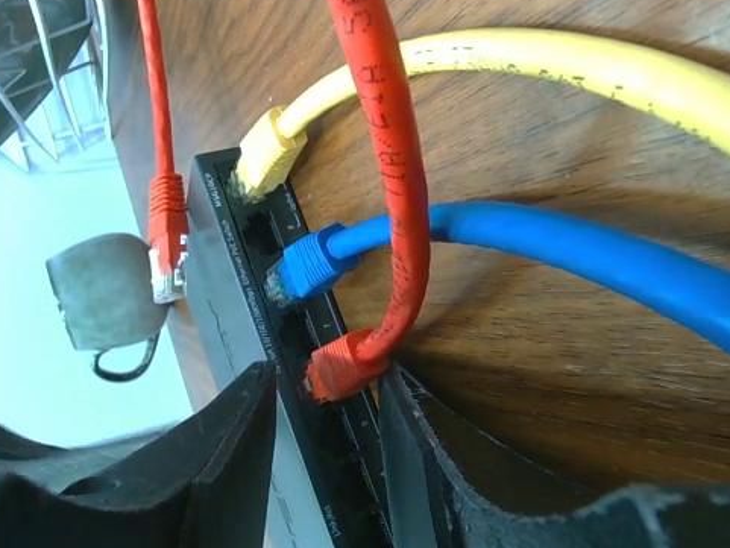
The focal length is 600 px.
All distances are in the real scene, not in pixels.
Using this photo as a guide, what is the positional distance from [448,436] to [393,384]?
0.032 metres

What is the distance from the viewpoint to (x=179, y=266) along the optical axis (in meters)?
0.195

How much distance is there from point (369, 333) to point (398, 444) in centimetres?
2.9

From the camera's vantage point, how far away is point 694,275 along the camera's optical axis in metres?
0.064

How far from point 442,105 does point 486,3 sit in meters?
0.019

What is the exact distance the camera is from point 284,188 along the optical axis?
17.1cm

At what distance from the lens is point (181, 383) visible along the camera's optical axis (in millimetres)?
626

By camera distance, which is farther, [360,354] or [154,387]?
[154,387]

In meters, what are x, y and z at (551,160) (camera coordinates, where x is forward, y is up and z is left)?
(0.086, 0.016, -0.026)

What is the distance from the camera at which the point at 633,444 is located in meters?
0.086

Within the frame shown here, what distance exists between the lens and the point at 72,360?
0.588 meters

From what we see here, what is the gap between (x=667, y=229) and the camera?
0.073 m

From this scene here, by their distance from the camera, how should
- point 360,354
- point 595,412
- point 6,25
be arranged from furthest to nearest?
point 6,25 → point 360,354 → point 595,412

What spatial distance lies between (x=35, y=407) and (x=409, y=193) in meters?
0.613

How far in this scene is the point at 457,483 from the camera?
0.240 feet

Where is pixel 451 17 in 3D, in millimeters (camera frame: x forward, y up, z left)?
(97, 41, -14)

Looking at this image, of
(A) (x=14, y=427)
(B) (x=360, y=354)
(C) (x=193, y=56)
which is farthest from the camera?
(A) (x=14, y=427)

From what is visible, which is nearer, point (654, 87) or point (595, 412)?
point (654, 87)

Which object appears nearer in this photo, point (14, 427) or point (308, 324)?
point (308, 324)

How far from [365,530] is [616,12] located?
12.9 cm

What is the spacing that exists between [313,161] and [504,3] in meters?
0.080

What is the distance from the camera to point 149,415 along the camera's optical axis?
2.022 feet

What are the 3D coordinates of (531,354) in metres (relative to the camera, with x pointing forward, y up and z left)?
(0.101, -0.014, -0.028)
